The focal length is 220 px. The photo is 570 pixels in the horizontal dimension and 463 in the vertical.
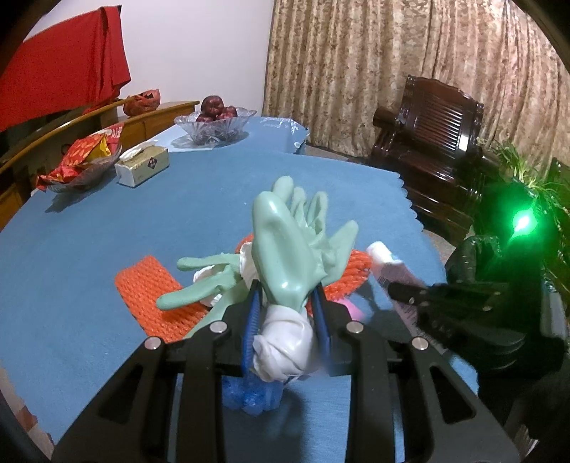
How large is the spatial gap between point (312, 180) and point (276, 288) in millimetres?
364

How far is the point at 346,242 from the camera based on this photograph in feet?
0.473

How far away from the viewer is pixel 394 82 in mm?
1421

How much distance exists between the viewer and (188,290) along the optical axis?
0.166 metres

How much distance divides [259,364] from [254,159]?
483 mm

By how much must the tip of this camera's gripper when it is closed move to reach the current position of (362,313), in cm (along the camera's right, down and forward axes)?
(7.9, 4.9, 7.9)

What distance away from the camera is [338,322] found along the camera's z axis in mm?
81

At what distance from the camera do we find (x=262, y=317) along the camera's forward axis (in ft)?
0.335

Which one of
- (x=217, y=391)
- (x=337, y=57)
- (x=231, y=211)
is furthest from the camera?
(x=337, y=57)

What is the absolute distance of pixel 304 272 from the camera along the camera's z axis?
0.336ft

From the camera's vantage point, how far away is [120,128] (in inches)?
17.87

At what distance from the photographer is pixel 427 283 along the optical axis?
0.811 feet

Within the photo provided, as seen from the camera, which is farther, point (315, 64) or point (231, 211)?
point (315, 64)

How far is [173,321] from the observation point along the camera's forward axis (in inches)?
6.92

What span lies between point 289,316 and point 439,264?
0.298 meters

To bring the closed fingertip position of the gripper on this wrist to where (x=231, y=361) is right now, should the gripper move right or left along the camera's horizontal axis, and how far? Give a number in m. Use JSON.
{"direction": "left", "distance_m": 0.018}

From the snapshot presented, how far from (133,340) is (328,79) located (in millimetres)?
2360

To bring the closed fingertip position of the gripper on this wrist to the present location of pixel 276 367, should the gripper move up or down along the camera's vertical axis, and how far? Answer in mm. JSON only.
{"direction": "down", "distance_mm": 20}

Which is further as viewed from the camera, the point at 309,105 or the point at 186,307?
the point at 309,105

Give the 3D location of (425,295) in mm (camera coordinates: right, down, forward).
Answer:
(108, 48, 142)

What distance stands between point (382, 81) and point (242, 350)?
2.218 metres

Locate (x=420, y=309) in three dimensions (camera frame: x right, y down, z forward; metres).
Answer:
(0.090, 0.051, 0.121)

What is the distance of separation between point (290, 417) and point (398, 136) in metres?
1.523

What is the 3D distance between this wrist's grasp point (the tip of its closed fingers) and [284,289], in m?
0.033

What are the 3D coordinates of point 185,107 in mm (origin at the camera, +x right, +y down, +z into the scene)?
(-663, -834, 1153)

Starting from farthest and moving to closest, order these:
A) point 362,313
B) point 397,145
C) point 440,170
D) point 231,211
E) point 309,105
point 309,105, point 397,145, point 440,170, point 231,211, point 362,313

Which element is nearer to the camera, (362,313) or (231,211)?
(362,313)
